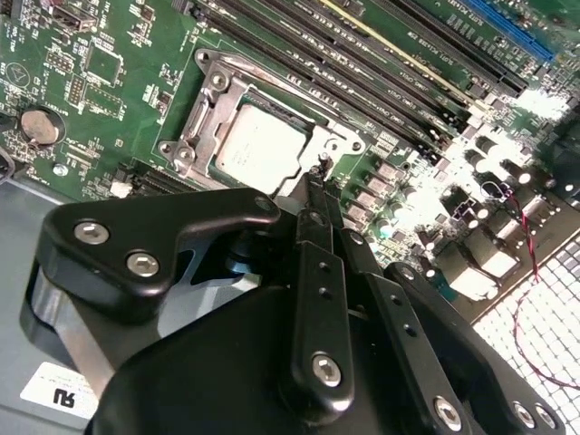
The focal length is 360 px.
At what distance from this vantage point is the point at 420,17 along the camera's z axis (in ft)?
0.534

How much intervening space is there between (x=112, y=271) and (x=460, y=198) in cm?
19.9

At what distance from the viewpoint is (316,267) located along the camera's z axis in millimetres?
91

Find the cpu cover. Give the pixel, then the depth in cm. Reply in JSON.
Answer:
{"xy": [204, 112], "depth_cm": 19.1}

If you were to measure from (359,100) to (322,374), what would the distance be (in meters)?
0.158

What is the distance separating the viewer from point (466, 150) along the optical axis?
0.202m

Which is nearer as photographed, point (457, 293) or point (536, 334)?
point (536, 334)

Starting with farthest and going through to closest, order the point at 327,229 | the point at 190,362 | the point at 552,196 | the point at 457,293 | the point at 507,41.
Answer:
the point at 457,293 > the point at 552,196 > the point at 507,41 > the point at 327,229 > the point at 190,362

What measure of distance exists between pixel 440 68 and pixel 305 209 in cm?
11.6

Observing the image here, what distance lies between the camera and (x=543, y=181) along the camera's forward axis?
0.658 feet

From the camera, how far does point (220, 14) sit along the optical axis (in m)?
0.170

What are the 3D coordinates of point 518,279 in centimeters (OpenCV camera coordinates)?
(13.2, 3.7, 20.4)

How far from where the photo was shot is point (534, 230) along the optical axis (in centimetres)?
20.9

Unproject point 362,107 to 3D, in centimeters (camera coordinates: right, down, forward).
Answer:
(3.9, -5.8, 19.1)

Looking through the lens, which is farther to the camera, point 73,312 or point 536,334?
point 536,334

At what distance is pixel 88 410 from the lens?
14.5cm

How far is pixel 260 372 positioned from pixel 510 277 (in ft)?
0.647

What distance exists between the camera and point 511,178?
209 millimetres
